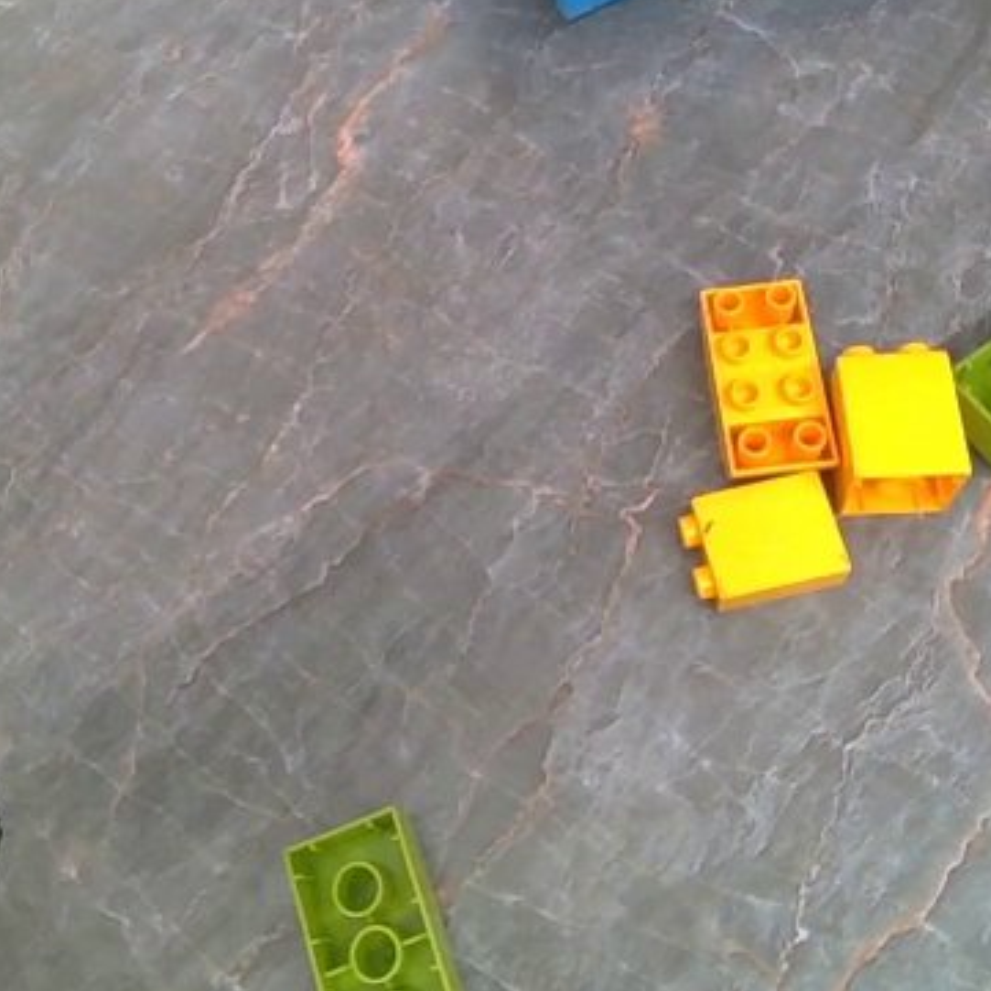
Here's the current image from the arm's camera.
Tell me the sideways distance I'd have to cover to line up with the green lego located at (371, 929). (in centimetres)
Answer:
Close to 3.5 cm to the left.
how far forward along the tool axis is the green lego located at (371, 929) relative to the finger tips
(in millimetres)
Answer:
Roughly 115 mm ahead of the tips.
